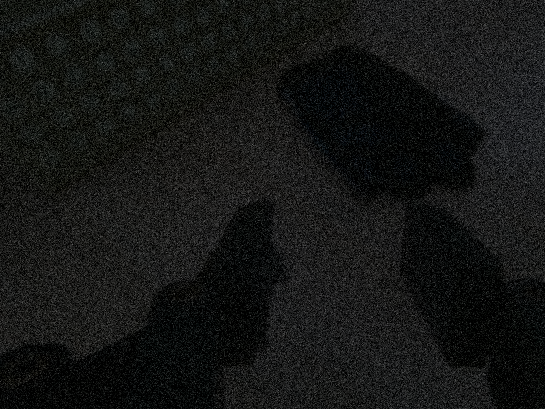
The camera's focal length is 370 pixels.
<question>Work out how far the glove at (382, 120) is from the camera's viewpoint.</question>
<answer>215 millimeters</answer>
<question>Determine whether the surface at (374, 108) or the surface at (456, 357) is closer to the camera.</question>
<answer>the surface at (456, 357)</answer>
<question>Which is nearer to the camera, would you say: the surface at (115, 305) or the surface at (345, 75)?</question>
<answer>the surface at (115, 305)</answer>
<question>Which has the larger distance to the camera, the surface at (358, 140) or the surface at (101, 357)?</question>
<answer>the surface at (358, 140)</answer>
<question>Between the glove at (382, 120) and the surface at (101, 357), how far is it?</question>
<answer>192 millimeters</answer>
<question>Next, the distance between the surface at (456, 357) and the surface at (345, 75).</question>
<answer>202 millimeters</answer>
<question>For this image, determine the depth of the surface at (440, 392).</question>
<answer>137 millimeters</answer>
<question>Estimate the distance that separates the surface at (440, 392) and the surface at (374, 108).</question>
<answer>155 millimeters</answer>
